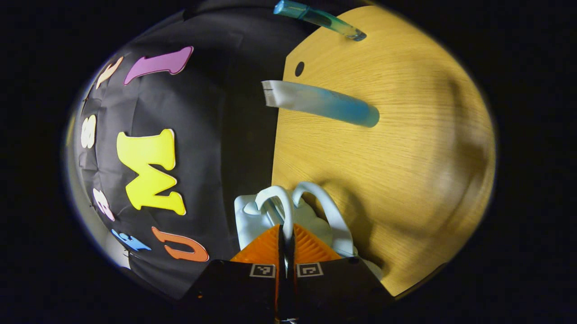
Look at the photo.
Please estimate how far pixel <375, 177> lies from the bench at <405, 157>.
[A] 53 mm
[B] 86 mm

[A] 53 mm

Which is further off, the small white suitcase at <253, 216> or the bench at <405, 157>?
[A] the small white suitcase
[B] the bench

[A] the small white suitcase

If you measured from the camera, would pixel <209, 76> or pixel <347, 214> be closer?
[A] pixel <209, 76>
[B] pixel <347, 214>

[B] pixel <347, 214>

